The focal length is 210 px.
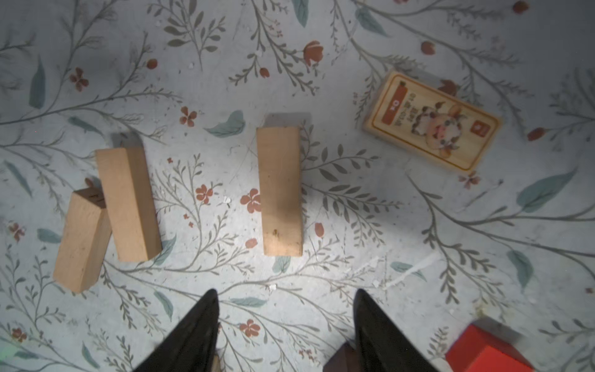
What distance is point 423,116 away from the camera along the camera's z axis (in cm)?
10.8

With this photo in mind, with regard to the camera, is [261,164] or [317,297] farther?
[317,297]

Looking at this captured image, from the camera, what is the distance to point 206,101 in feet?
0.446

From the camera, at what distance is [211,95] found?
0.442 ft

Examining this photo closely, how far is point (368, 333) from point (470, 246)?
99 mm

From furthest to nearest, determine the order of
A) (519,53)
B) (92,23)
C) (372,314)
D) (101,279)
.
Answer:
1. (101,279)
2. (92,23)
3. (519,53)
4. (372,314)

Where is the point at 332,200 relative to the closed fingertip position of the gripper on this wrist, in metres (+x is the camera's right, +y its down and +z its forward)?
(0.031, -0.039, 0.042)

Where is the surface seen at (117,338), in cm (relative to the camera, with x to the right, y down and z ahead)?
(-15.0, 13.0, 18.5)

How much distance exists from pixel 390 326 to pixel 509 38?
0.479ft

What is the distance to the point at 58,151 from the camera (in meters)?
0.159

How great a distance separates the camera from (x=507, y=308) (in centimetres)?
13.2

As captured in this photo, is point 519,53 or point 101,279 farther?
point 101,279

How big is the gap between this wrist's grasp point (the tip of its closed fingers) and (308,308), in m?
0.070

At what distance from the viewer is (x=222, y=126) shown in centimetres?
13.8

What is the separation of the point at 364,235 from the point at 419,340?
0.081m

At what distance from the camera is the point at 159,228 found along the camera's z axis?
15.9 centimetres

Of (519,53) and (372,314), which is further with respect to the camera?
(519,53)

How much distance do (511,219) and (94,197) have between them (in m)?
0.275

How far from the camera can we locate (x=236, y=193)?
0.474ft

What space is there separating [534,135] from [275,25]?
6.13 inches

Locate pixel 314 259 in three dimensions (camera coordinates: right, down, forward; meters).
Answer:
(0.019, 0.050, 0.144)

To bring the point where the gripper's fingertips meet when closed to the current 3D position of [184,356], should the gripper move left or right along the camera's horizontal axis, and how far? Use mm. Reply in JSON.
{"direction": "left", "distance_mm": 29}

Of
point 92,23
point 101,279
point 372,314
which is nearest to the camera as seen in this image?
point 372,314

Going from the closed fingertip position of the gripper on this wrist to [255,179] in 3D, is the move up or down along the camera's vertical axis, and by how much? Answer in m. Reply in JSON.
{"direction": "up", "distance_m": 0.052}

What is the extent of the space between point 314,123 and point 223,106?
5.9 centimetres

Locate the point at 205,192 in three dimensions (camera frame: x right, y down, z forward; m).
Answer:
(-0.057, 0.007, 0.148)

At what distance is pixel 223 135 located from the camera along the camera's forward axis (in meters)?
0.139
